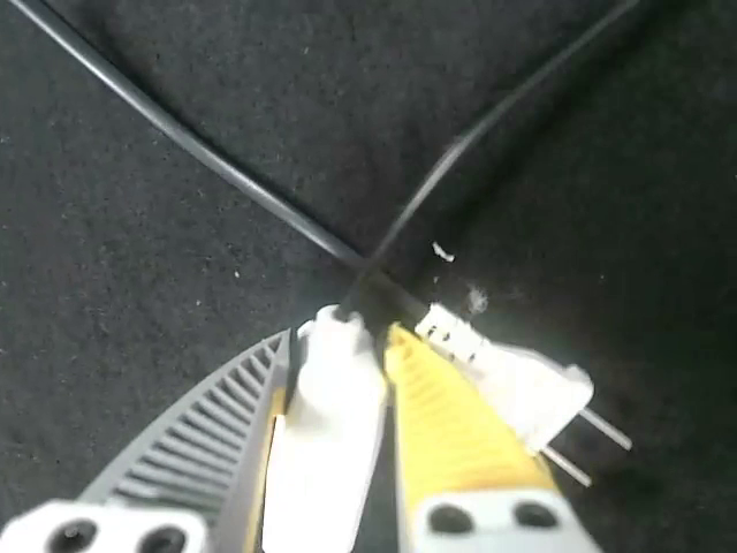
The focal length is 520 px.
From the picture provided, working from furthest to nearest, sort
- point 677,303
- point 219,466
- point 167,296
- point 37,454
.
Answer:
1. point 37,454
2. point 167,296
3. point 677,303
4. point 219,466

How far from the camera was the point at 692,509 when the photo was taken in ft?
0.395

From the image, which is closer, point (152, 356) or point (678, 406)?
point (678, 406)

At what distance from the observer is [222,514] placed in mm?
78

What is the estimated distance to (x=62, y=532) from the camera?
6.8 centimetres

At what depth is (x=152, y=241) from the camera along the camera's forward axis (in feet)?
0.422

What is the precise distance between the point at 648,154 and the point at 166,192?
4.11 inches

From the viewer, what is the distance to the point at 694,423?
11.5 cm

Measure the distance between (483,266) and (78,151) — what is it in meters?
0.099

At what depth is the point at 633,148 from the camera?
4.05 inches

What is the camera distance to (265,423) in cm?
9.9

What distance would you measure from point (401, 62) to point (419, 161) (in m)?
0.020

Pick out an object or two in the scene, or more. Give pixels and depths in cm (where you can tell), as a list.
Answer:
- cord (399, 302)
- white plug (518, 386): 11.1 cm

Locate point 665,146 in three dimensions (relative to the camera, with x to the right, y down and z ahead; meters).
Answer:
(0.060, -0.024, 0.102)

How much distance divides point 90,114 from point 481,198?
0.092m

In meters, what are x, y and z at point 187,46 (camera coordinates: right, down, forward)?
(-0.036, -0.048, 0.113)

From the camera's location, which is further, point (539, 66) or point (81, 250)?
point (81, 250)

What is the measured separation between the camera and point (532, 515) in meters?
0.076
